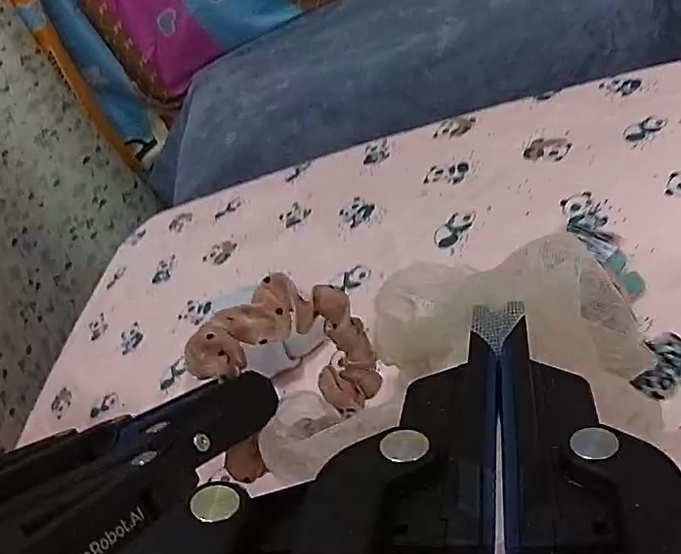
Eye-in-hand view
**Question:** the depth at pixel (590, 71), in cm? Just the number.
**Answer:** 64.7

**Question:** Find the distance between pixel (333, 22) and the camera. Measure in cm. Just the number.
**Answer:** 87.0

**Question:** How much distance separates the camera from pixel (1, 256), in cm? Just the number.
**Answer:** 76.2

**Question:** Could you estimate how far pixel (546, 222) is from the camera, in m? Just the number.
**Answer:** 0.359

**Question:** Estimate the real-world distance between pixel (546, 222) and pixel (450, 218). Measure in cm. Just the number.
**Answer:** 7.0

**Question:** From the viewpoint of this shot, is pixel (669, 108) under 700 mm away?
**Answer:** Yes.

